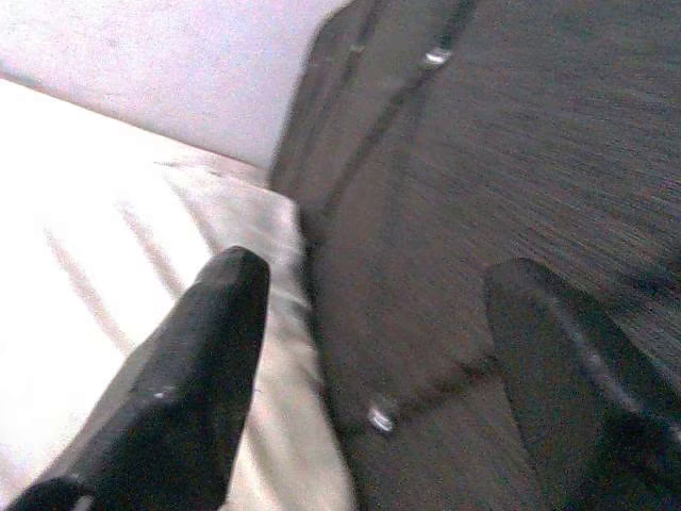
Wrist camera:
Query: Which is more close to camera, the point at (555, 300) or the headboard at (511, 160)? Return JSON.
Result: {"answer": "point at (555, 300)"}
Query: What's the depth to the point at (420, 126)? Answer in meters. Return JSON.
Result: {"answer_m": 0.285}
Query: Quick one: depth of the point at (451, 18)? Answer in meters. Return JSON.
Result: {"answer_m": 0.294}
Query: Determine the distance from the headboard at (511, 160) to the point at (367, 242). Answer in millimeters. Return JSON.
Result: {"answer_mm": 147}
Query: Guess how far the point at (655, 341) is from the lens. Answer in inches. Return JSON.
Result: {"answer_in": 4.1}
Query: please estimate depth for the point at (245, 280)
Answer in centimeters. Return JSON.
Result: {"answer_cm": 8.3}
